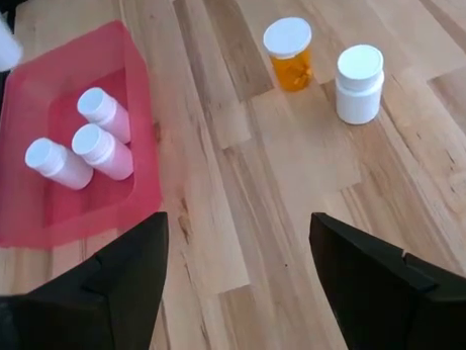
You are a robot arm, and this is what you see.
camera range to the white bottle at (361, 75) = 265 mm
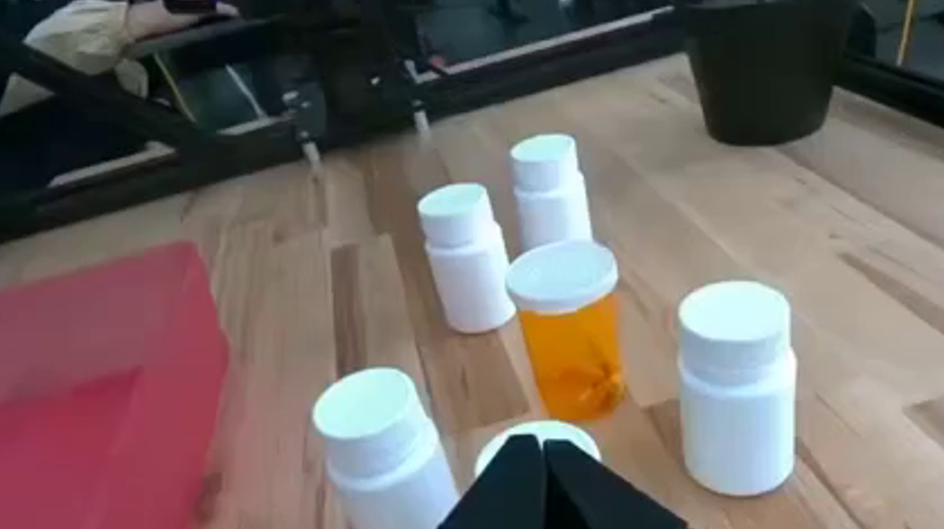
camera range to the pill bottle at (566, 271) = 294 mm
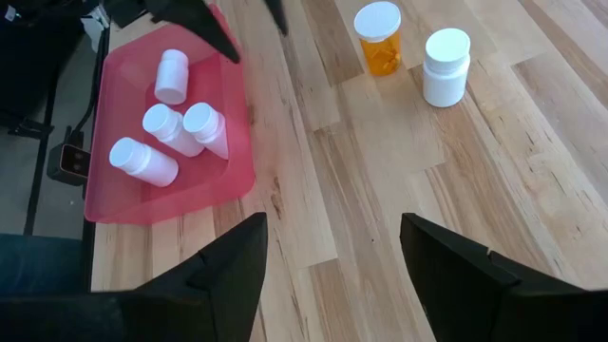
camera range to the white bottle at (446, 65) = 260 mm
